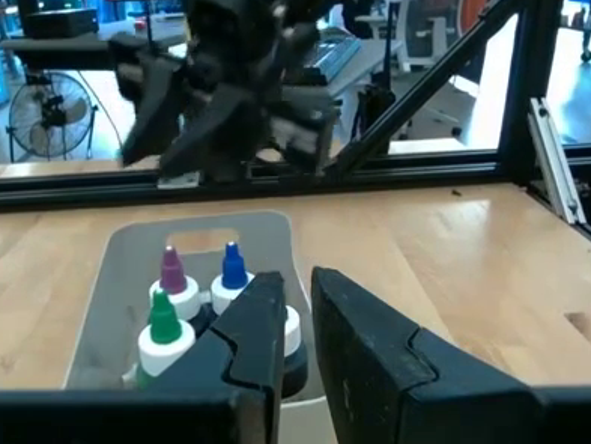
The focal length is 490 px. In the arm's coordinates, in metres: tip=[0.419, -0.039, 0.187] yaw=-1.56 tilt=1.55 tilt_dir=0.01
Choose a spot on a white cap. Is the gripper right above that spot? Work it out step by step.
White cap: at (295, 343)
Spot straight below the gripper: below the image
Error right in the image ≈ 0.009 m
Error up in the image ≈ 0.100 m
Image right, in the arm's axes = (cos(yaw), sin(yaw)) = (cos(-1.56), sin(-1.56)) = (0.011, -1.000)
Image up, in the arm's axes = (-sin(yaw), cos(yaw)) = (1.000, 0.011)
Move = error right · image right + error up · image up = 0.009 · (0.011, -1.000) + 0.100 · (1.000, 0.011) = (0.100, -0.008) m
Goal = tip + move = (0.419, -0.039) + (0.100, -0.008) = (0.519, -0.047) m
Length of the move = √(0.100² + (-0.008)²) = 0.100 m
Lined up (within 0.02 m)? 0.100 ≥ 0.02, so no
